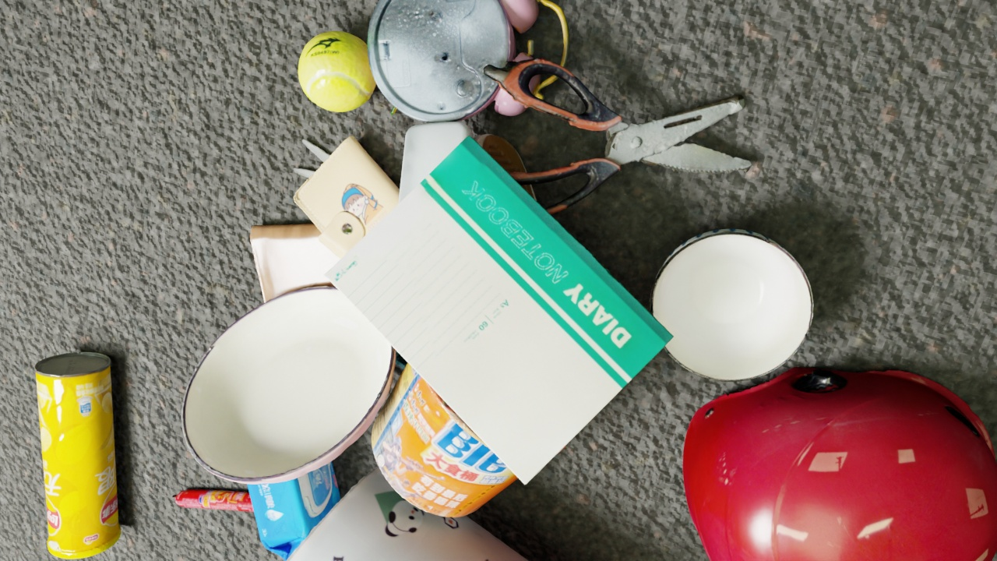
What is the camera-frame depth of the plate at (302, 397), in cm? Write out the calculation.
Edges: (200, 464), (367, 318)
Actual size parallel to the image plane ≈ 19.1 cm
Apparent size = √((367 − 200)² + (464 − 318)²) = 222 px
Focal length ≈ 710 px
Depth = focal length × actual size ÷ apparent size = 710 × 19.1 ÷ 222 = 61.1 cm
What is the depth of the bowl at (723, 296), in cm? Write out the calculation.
Edges: (651, 304), (812, 304)
Actual size parallel to the image plane ≈ 12.6 cm
Apparent size = 812 − 651 = 161 px
Depth = focal length × actual size ÷ apparent size = 710 × 12.6 ÷ 161 = 55.6 cm
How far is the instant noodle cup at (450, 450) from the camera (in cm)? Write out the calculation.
Edges: (402, 370), (512, 484)
Actual size parallel to the image plane ≈ 13.3 cm
Apparent size = √((512 − 402)² + (484 − 370)²) = 158 px
Depth = focal length × actual size ÷ apparent size = 710 × 13.3 ÷ 158 = 59.8 cm
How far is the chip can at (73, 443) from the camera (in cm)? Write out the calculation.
Edges: (72, 352), (83, 558)
Actual size parallel to the image plane ≈ 22.2 cm
Apparent size = √((83 − 72)² + (558 − 352)²) = 206 px
Depth = focal length × actual size ÷ apparent size = 710 × 22.2 ÷ 206 = 76.5 cm
